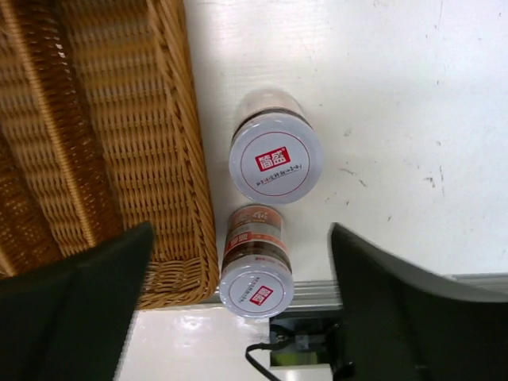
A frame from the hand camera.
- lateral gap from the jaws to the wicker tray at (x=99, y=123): 5.2in left
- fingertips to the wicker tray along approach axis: 5.5in
